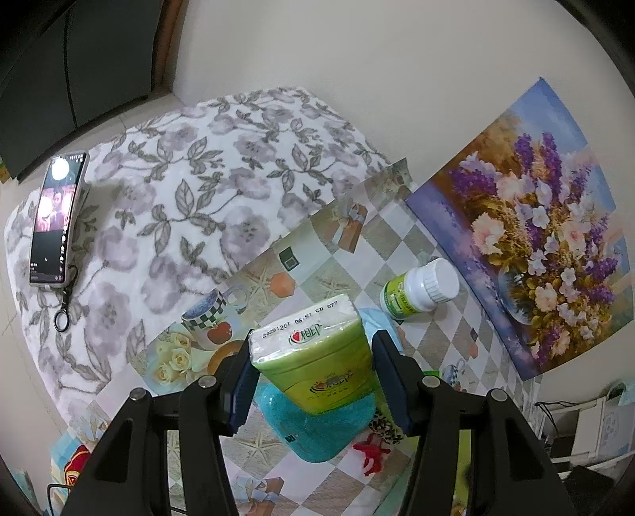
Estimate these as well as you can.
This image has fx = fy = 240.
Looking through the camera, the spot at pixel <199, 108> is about 33 cm away.
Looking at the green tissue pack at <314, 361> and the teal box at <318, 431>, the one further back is the teal box.
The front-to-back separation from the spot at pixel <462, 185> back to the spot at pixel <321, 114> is 9 cm.
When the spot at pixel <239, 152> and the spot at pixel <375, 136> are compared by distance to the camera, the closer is the spot at pixel <239, 152>.
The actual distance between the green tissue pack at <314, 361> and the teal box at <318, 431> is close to 10 cm.
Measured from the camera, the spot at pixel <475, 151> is 32 cm away.
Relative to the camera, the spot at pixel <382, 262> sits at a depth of 36 cm.
